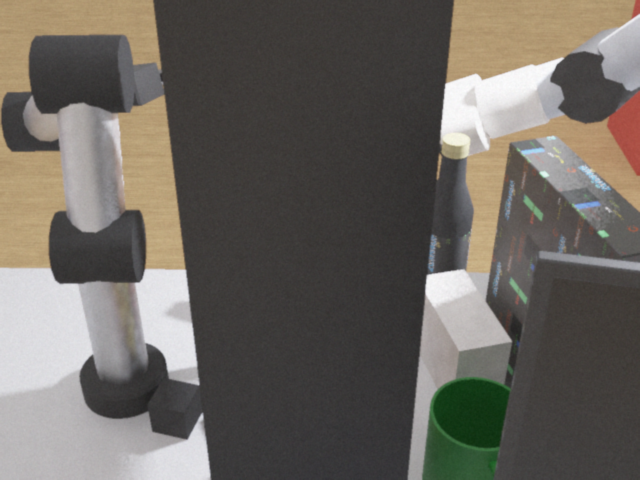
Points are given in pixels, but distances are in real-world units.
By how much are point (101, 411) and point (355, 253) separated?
0.48 m

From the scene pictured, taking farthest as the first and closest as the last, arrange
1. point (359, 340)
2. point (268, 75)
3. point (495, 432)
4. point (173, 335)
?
point (173, 335) > point (495, 432) > point (359, 340) > point (268, 75)

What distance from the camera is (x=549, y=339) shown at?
0.40m

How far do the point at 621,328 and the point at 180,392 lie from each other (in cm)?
55.6

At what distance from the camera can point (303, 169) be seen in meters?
0.46

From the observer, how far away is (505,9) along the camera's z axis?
173.86 inches

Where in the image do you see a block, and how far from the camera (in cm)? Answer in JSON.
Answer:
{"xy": [461, 332], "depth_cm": 84.5}

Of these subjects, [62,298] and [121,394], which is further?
[62,298]

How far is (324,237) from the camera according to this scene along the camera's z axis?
493 millimetres

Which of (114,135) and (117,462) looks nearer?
(114,135)

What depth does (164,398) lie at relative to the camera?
83.9 centimetres

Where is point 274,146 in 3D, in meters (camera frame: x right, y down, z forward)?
(-0.026, -0.052, 0.451)

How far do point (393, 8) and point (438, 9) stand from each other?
0.080 ft

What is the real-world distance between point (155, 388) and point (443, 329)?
12.46 inches

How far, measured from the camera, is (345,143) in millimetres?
458

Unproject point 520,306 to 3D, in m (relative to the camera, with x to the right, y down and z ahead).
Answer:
(0.208, 0.069, 0.835)

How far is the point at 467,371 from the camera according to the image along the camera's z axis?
843 mm

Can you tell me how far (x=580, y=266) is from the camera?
0.38 m
